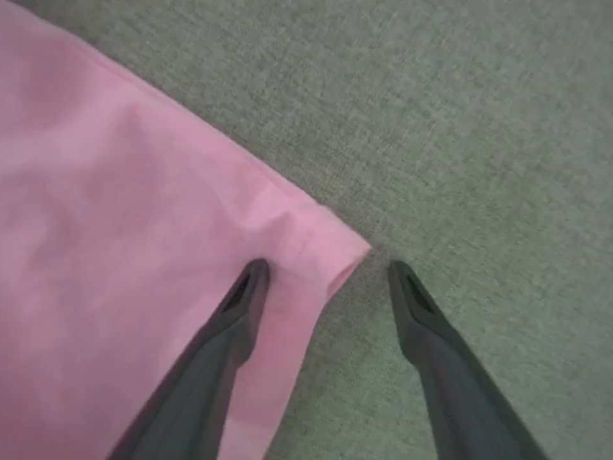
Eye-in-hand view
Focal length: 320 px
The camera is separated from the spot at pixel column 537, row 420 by 11.4 centimetres.
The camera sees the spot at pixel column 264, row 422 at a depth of 10.8 centimetres.
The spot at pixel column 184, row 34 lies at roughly 9.3 centimetres from the camera.
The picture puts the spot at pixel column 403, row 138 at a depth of 10.1 centimetres.
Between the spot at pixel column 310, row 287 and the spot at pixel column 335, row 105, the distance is 5.8 centimetres.
